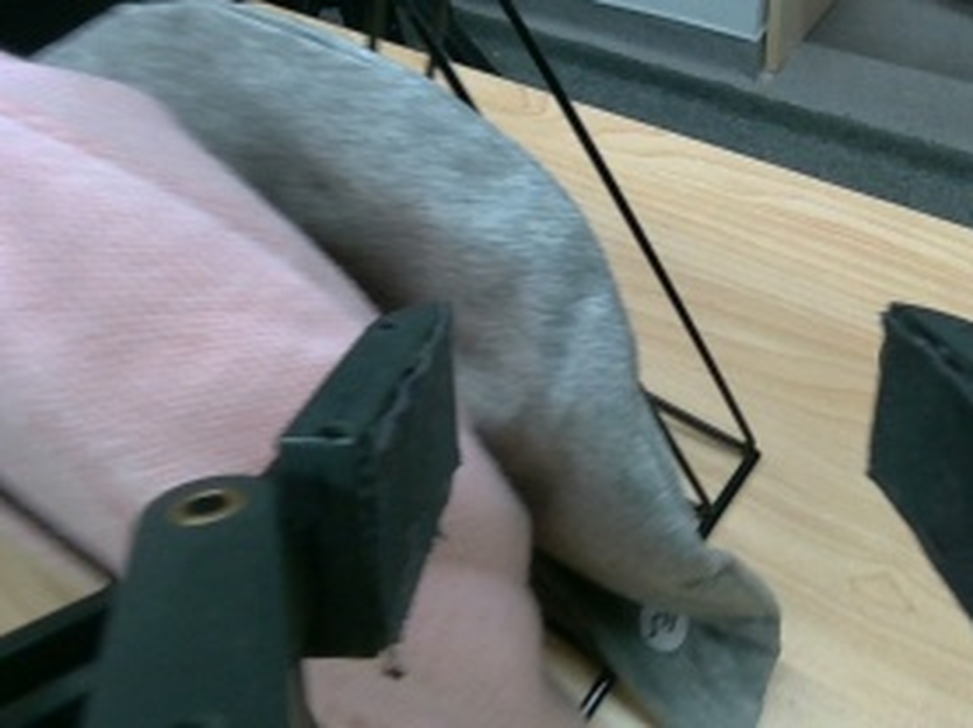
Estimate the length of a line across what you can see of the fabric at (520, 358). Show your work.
True span ≈ 22.0 cm
Edge pixels: (186, 1), (779, 635)
Span in the image = √((779 - 186)² + (635 - 1)²) = 868 px
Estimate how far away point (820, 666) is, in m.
0.239
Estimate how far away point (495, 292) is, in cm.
15.5
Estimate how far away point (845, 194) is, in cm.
37.7
